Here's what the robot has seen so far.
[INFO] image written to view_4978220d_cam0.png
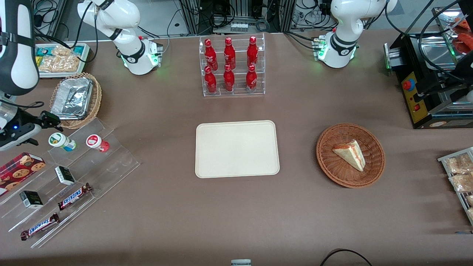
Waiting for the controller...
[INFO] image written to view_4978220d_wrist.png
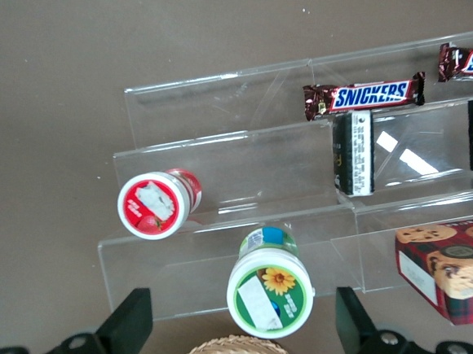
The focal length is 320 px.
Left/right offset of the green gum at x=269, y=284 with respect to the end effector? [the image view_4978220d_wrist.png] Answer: 1.2 cm right
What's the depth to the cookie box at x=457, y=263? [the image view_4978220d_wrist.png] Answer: 19.7 cm
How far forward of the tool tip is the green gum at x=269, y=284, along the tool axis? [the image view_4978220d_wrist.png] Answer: 3.6 cm
